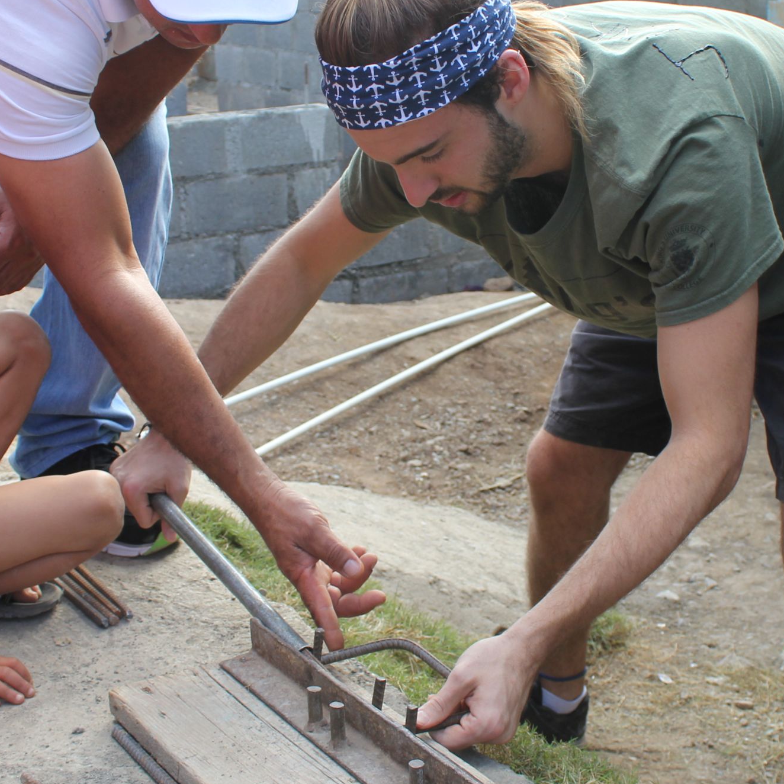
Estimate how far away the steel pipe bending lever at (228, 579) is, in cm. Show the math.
Edges: (153, 493), (298, 649)
True size ≈ 35.2 cm
Size in the image = √((298 - 153)² + (649 - 493)²) = 213 px
Focal length ≈ 1300 px
Depth = focal length · true size / size in the image = 1300 · 35.2 / 213 = 214.8 cm
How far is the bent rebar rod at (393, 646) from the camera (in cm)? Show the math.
Edges: (319, 656), (451, 670)
True size ≈ 20.2 cm
Size in the image = √((451 - 319)² + (670 - 656)²) = 133 px
Depth = focal length · true size / size in the image = 1300 · 20.2 / 133 = 197.4 cm
